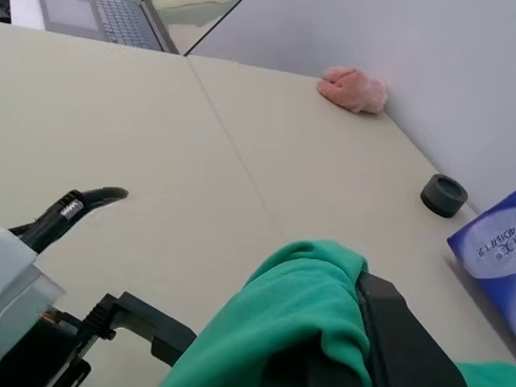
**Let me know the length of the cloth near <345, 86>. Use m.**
My estimate is 0.129 metres.

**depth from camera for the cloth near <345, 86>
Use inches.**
29.1 inches from the camera.

